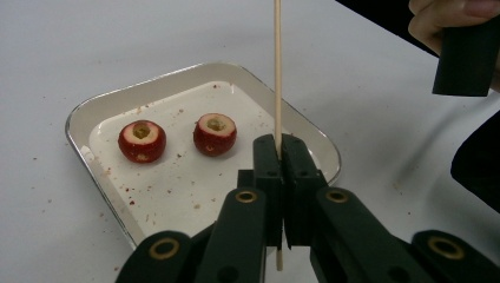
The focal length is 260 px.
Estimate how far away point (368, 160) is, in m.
0.219
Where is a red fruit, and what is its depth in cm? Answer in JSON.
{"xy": [143, 138], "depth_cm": 16.3}
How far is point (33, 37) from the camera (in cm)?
23.8
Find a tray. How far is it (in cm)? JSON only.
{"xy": [164, 195], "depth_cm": 15.9}
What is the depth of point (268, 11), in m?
0.388
